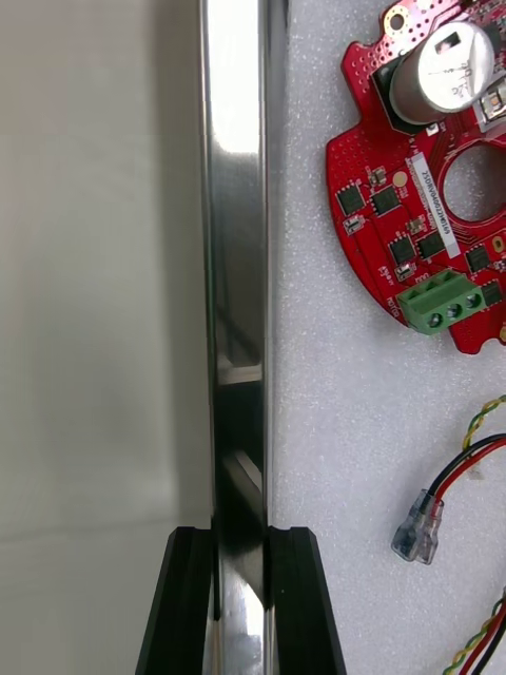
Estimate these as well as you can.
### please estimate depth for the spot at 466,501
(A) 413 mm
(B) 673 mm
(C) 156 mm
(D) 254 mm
C

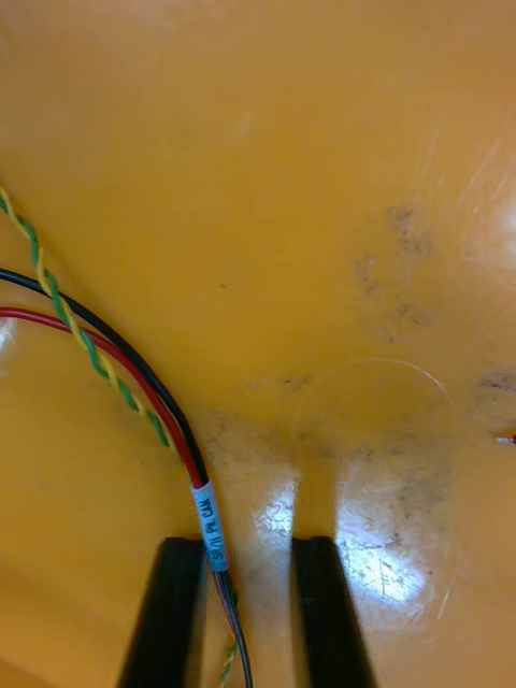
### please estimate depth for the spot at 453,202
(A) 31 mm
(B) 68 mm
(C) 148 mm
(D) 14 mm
B

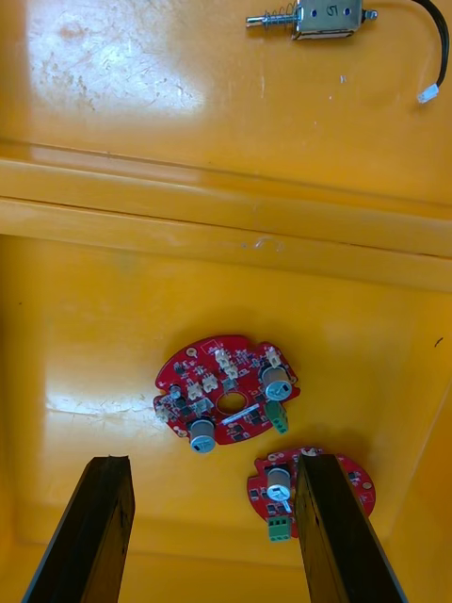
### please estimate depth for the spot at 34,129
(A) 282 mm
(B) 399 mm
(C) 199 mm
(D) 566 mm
C

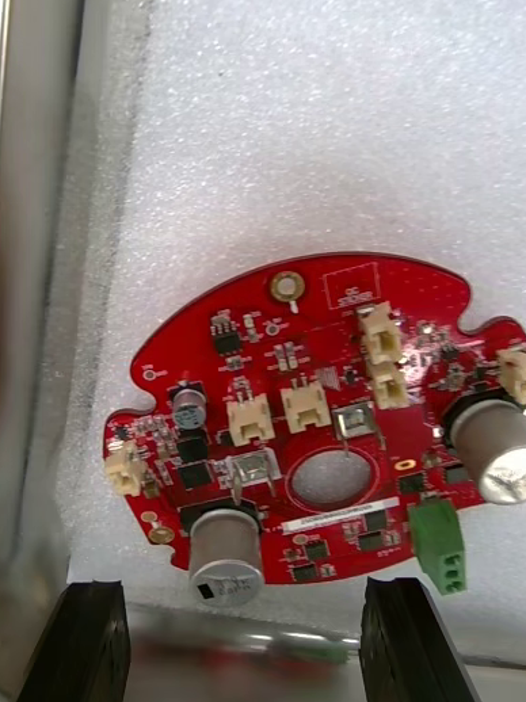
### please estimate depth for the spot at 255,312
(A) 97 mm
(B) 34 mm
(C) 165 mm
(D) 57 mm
A

